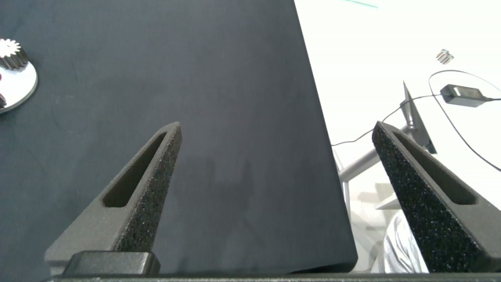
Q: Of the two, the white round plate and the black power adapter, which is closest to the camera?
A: white round plate
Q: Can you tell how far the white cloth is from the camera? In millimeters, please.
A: 697
